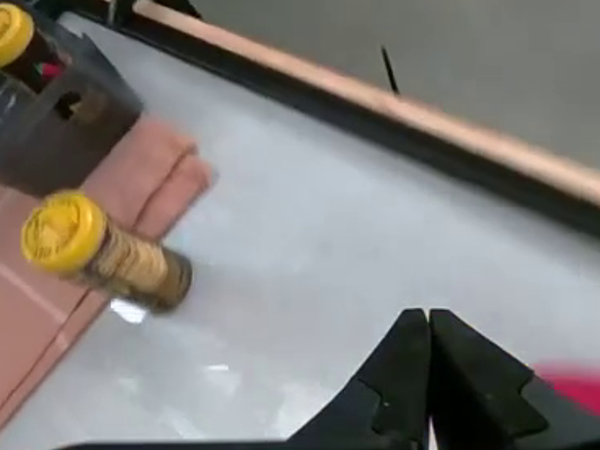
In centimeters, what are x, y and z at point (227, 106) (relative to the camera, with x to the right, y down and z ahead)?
(-6.0, -10.2, 47.8)

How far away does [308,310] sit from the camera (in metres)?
0.368

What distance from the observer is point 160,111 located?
1.664ft

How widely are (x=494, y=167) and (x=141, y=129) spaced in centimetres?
31.2

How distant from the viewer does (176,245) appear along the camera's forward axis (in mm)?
435

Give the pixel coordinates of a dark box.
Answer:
[22, 101]

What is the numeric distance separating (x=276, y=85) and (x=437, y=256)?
207 millimetres

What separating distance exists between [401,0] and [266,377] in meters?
1.509

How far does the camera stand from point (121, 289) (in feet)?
1.206

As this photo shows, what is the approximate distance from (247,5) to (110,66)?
150.1cm

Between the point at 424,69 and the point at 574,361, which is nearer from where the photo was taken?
the point at 574,361

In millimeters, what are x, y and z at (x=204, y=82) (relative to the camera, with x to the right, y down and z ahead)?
(-83, -128, 502)

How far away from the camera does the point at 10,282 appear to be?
1.575ft

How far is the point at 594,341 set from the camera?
0.287 meters

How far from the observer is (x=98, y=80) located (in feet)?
1.526

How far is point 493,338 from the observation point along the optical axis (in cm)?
31.2

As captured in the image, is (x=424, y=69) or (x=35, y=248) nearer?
(x=35, y=248)

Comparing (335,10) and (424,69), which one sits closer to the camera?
(424,69)
